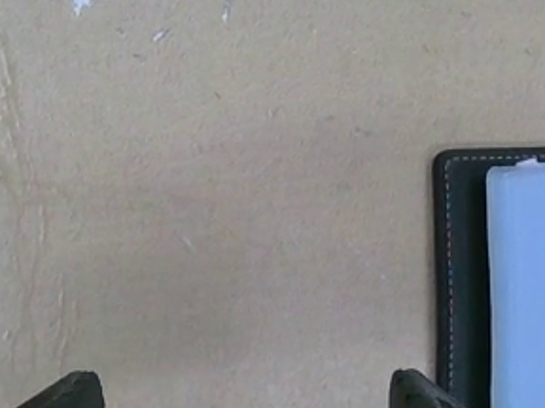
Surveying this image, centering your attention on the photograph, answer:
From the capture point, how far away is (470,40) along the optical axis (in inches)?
9.13

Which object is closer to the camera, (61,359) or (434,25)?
(61,359)

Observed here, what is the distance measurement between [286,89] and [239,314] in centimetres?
6.7

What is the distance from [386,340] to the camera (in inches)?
8.93

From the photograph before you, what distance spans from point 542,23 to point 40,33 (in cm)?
15.3

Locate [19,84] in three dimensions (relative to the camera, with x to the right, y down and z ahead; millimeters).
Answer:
(-67, -32, 200)

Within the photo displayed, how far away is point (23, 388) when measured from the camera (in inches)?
7.91

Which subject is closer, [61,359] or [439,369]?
[61,359]

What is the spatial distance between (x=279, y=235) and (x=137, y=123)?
5.2 centimetres

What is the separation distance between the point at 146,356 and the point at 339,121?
8.9cm

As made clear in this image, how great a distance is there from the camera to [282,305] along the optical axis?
8.60 inches

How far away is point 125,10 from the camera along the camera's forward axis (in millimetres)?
207

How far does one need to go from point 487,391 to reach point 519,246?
0.155 ft

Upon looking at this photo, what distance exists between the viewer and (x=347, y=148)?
223 mm

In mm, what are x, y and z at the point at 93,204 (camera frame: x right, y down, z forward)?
(-49, 1, 205)

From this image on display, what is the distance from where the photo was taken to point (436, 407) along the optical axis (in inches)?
4.53

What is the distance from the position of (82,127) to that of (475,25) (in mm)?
123

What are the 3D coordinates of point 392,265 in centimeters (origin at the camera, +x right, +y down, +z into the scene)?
(3.7, 1.9, 22.7)

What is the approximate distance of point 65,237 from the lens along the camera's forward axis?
0.667 ft

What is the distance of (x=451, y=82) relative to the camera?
0.756 ft
